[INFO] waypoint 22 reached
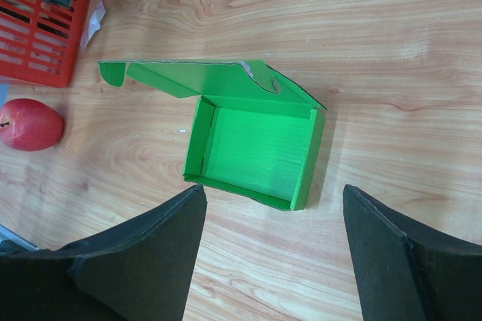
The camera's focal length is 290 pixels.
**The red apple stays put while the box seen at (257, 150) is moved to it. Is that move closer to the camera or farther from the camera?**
Farther

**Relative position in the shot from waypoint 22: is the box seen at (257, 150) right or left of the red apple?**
Right

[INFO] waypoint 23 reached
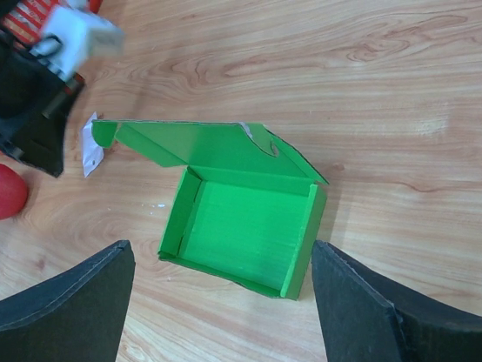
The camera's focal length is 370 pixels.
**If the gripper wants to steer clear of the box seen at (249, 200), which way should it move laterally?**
Left

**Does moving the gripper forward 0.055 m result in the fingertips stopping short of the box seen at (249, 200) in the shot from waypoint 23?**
Yes

